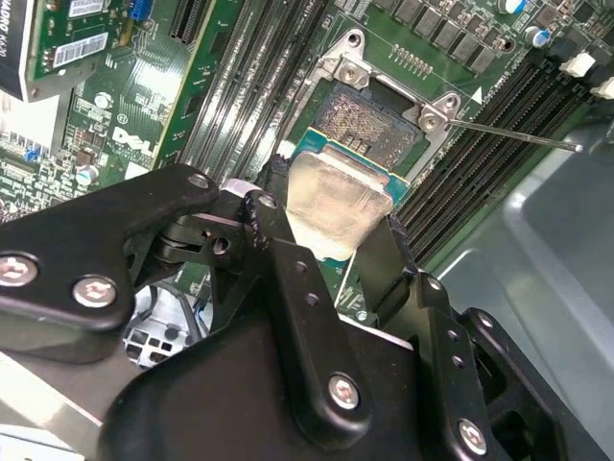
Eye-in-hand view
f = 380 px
**Question:** Find the depth of the cpu. [inches] Just the number.
**Answer:** 5.7

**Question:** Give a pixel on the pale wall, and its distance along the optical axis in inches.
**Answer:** not visible

**Question:** What depth does the camera see the surface at (497, 21) at in inches? Just the number.
**Answer:** 6.4

